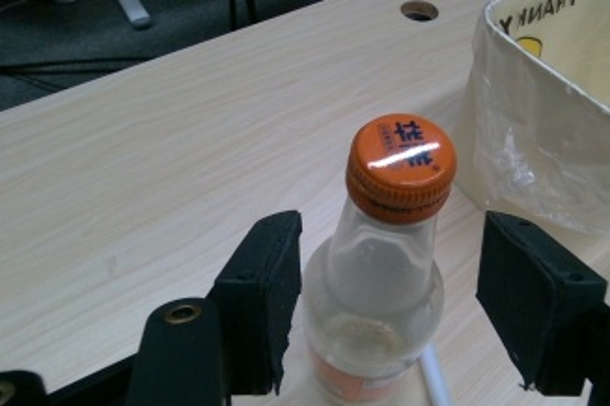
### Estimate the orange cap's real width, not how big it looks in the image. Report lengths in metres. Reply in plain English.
The orange cap: about 0.026 m.

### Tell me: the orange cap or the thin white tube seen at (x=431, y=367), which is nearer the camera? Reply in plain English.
The orange cap is nearer.

